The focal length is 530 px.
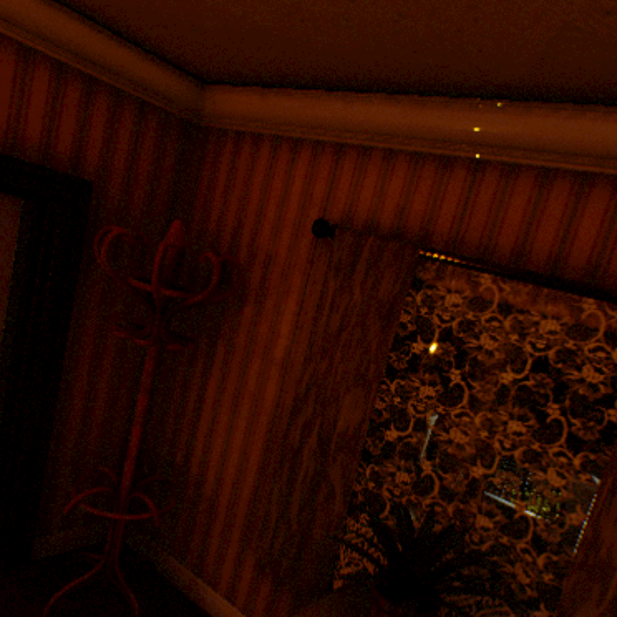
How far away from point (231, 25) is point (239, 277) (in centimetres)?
122

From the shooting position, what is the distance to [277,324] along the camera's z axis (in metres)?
3.14

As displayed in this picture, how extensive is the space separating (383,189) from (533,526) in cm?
1554

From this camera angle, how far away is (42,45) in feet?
9.52

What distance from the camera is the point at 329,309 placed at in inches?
109

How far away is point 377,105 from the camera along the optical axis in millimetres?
2705

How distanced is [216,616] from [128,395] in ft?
5.17

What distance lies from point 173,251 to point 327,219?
865 millimetres

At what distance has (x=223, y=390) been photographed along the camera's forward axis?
339cm

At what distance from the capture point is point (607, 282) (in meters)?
2.05

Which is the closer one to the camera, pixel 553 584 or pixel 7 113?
pixel 7 113

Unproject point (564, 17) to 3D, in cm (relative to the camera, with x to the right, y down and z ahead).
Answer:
(75, -83, 159)

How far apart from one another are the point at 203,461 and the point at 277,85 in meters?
2.31

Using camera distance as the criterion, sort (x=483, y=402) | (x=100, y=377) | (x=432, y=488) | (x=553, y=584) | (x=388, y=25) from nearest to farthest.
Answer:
(x=388, y=25)
(x=483, y=402)
(x=100, y=377)
(x=553, y=584)
(x=432, y=488)

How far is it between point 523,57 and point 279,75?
1.40m

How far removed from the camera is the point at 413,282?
2681 millimetres

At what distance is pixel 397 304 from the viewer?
8.26 ft

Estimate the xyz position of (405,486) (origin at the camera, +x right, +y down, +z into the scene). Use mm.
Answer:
(3183, 5842, 16452)

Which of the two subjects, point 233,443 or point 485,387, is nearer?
point 485,387

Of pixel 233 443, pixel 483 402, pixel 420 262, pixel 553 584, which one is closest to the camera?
pixel 483 402

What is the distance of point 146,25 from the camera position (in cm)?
281

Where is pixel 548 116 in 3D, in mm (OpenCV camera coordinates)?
(980, -763, 2171)
